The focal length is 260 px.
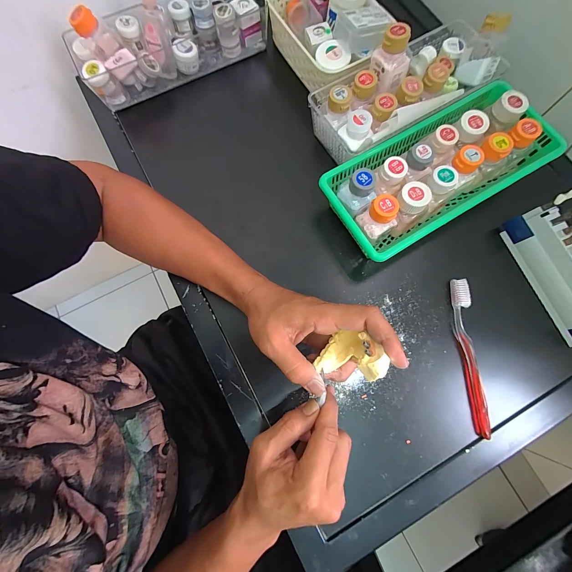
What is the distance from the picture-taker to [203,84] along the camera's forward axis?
0.46 metres

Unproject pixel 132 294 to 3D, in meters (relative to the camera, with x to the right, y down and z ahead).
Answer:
(-0.664, 0.038, 1.131)

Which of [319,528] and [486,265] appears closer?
[319,528]

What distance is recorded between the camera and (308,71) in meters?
0.40

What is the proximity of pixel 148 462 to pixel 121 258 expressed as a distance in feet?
3.37

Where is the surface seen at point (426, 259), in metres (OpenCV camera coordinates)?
(0.197, -0.037, 0.368)

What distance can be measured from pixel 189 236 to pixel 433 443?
1.244 ft

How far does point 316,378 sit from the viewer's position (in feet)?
0.81

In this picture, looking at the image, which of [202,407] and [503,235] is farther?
[202,407]

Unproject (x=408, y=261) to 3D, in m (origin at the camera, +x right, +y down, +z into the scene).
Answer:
(0.171, -0.035, 0.367)

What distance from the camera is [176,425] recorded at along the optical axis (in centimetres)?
42.3

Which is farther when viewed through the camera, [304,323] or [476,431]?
[476,431]

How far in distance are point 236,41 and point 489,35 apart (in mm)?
369

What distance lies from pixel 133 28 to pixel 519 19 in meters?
0.72

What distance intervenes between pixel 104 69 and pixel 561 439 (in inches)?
42.90

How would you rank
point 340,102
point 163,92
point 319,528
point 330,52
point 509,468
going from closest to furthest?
point 319,528, point 340,102, point 330,52, point 163,92, point 509,468

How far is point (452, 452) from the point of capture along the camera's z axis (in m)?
0.31

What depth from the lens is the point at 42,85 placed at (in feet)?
1.53

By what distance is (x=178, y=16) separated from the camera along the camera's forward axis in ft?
1.35

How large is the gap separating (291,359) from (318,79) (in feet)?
1.35

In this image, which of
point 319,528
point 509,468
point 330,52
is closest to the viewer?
point 319,528

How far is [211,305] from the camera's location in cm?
35.6

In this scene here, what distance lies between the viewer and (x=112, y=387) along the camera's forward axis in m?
0.32
